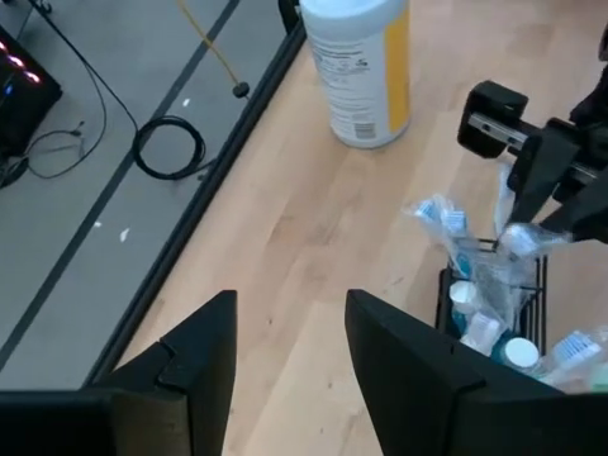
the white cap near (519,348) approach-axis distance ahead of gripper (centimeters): 16.8
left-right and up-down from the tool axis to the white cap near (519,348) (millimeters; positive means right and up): [196, -136]
